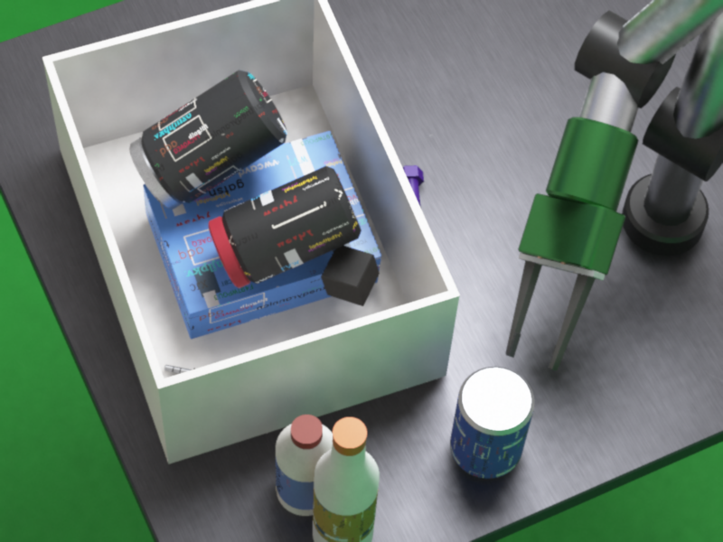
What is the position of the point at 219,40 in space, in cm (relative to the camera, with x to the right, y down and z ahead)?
(-15.1, -24.5, 194.3)

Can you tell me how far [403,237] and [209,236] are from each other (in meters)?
0.201

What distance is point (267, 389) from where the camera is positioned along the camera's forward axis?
5.823 ft

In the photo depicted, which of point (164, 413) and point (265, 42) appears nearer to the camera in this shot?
point (164, 413)

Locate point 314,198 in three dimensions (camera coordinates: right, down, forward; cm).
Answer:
(-4.6, -7.1, 179.6)

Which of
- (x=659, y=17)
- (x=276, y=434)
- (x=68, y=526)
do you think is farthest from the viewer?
(x=68, y=526)

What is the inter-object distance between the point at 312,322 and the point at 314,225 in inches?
6.27

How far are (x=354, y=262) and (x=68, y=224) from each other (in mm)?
340

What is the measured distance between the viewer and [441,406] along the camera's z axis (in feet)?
6.171

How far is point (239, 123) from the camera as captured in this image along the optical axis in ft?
5.959

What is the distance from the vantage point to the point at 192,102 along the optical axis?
1.845 m

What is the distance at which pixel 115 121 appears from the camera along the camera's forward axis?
2.000 m

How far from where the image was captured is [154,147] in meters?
1.835

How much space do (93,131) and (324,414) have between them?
0.413 m

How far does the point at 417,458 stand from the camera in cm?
185.1

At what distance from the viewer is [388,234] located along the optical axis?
1930 mm

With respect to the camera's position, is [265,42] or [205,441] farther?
[265,42]
